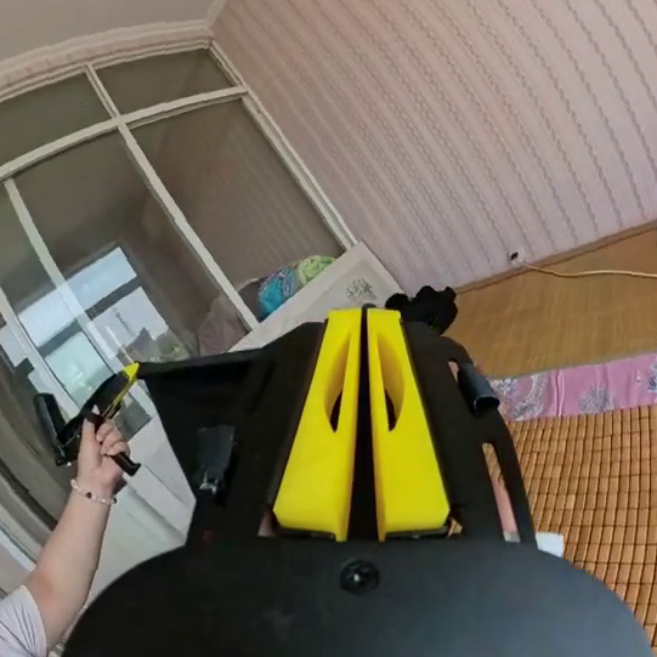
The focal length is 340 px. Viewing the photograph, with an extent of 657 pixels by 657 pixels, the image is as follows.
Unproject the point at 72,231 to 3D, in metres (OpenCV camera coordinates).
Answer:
(-1.276, -0.453, 1.401)

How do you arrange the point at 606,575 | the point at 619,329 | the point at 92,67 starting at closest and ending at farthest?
the point at 606,575 < the point at 619,329 < the point at 92,67

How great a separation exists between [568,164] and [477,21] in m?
0.81

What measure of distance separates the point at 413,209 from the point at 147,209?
58.88 inches

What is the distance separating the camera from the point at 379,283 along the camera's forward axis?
220.9 centimetres

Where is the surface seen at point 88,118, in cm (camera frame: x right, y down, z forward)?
(-133.3, -109.6, 139.6)

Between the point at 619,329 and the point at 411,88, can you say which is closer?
the point at 619,329

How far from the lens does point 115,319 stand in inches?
60.09

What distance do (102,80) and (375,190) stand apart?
1780 millimetres

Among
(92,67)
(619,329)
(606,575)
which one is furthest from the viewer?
(92,67)

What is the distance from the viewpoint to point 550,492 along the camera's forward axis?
684 millimetres

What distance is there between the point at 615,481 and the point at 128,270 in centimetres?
206.1

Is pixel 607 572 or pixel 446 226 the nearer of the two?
pixel 607 572

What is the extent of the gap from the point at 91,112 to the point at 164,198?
678 mm

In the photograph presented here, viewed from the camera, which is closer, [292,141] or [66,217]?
[66,217]

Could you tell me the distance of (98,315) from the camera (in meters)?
1.47

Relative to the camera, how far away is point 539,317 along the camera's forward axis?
4.128ft

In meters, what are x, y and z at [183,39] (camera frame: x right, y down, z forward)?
(-1.011, -1.871, 1.677)

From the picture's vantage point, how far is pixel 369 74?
151.4cm

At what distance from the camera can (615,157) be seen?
110.0 centimetres

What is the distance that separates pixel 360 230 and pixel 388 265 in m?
0.30

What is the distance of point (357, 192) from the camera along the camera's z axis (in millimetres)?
2021

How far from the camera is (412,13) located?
1.20 metres
